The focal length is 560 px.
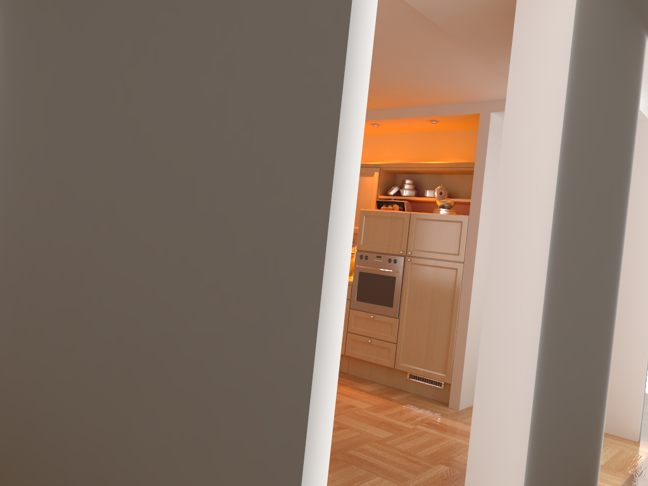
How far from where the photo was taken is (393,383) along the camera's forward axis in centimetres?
543

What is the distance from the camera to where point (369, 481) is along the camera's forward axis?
127 inches

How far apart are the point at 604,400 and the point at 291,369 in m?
2.54

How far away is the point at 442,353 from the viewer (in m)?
5.02

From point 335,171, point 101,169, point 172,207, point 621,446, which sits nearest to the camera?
point 335,171

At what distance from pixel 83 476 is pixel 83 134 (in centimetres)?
126

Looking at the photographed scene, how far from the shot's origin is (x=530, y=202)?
91.7 inches

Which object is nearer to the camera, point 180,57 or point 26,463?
point 180,57

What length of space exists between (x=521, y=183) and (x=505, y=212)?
0.45 ft

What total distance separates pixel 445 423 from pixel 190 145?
3.54m

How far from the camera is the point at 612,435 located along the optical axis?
461 cm

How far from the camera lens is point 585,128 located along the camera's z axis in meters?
2.49

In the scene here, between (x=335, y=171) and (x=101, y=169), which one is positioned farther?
(x=101, y=169)

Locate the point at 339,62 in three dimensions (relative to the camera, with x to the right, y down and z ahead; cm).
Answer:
(4, -43, 134)

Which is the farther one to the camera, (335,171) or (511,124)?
(511,124)

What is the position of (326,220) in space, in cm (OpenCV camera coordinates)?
(1, -5, 134)

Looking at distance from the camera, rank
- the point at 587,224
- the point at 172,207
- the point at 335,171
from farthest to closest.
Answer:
the point at 587,224 > the point at 172,207 > the point at 335,171

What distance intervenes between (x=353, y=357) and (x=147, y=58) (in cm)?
424

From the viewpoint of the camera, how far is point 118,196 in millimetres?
1958

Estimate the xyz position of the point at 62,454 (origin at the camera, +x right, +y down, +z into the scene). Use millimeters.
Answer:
(-976, 789, 2098)

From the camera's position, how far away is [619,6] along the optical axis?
9.00 ft

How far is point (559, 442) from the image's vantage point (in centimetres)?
260

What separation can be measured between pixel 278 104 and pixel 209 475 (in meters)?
1.03
